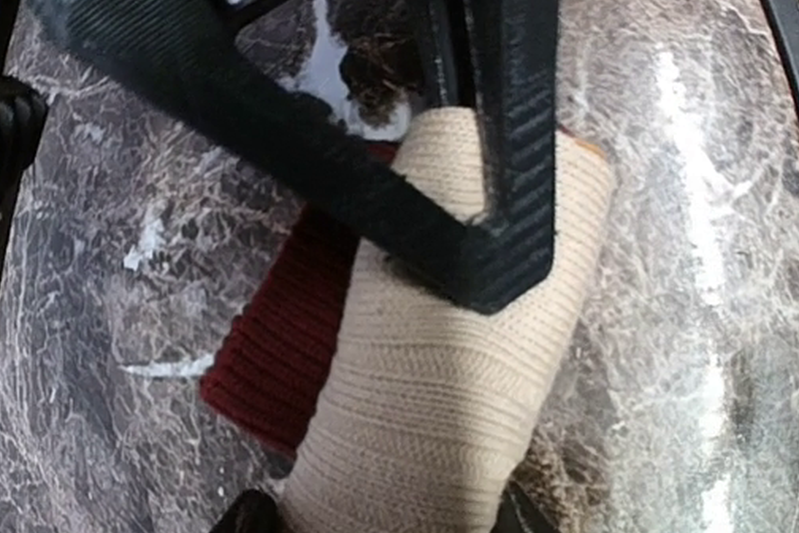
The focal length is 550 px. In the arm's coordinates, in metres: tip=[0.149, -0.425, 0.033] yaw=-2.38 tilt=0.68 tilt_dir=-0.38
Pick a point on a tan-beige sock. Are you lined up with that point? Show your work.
Tan-beige sock: at (433, 395)
Going straight down, the gripper lands at: (380, 506)
Gap right in the image ~ 0.014 m
Gap up in the image ~ 0.023 m
Image right, in the arm's axes = (cos(yaw), sin(yaw)) = (cos(-2.38), sin(-2.38)) = (-0.724, -0.690)
Image up, in the arm's axes = (-sin(yaw), cos(yaw)) = (0.690, -0.724)
Move = gap right * image right + gap up * image up = 0.014 * (-0.724, -0.690) + 0.023 * (0.690, -0.724) = (0.006, -0.026) m
Target = tip + move = (0.149, -0.425) + (0.006, -0.026) = (0.155, -0.451) m
Distance to move = sqrt(0.006**2 + (-0.026)**2) = 0.027 m
Lined up (within 0.02 m)? 0.027 >= 0.02, so no
